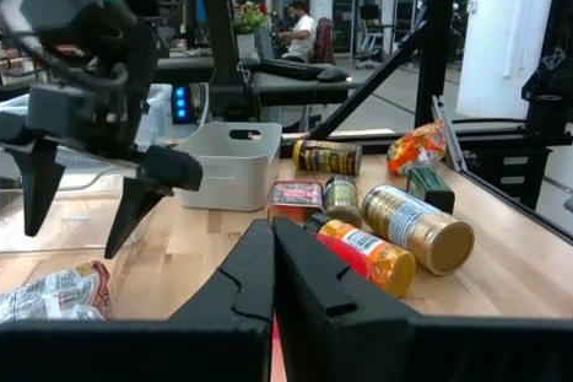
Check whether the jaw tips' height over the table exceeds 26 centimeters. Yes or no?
No.
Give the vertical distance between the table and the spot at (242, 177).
Its height is 5.5 centimeters.
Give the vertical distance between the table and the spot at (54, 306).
Its height is 4.4 centimeters.
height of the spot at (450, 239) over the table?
Its height is 4.1 centimeters.
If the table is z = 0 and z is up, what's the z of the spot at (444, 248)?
Its height is 3.3 centimeters.
